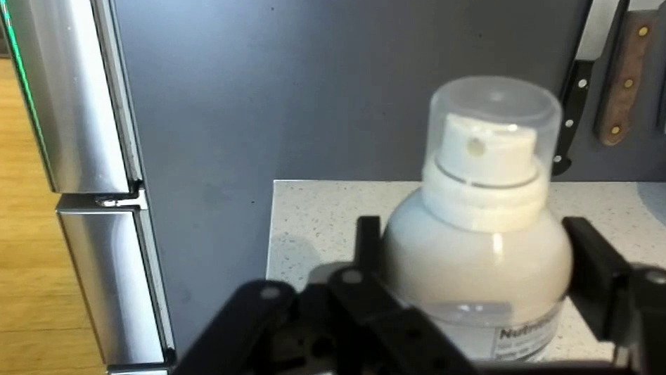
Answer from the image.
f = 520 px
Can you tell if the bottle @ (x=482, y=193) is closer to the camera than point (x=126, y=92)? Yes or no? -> Yes
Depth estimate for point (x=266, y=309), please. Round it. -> About 4 inches
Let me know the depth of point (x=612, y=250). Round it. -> About 5 inches
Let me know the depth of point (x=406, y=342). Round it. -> About 4 inches
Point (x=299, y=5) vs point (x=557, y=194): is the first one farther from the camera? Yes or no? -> No
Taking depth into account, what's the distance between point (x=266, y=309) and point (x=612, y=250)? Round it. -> About 4 inches
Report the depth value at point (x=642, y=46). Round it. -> About 16 inches
